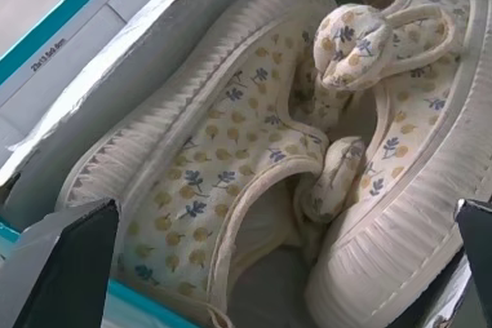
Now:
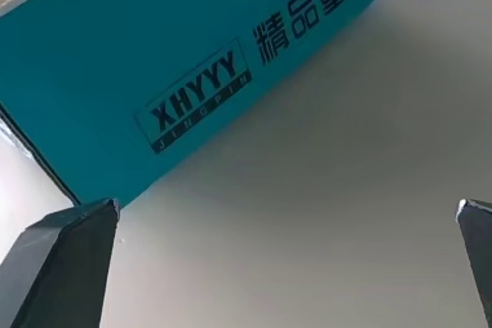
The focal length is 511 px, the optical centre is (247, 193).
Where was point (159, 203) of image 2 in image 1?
hidden
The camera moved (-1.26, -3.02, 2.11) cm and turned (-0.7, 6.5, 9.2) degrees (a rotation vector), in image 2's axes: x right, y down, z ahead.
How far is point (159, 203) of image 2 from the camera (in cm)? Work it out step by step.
Match in image 1: hidden, so can't triangulate
Depth by eye: about 24.9 cm
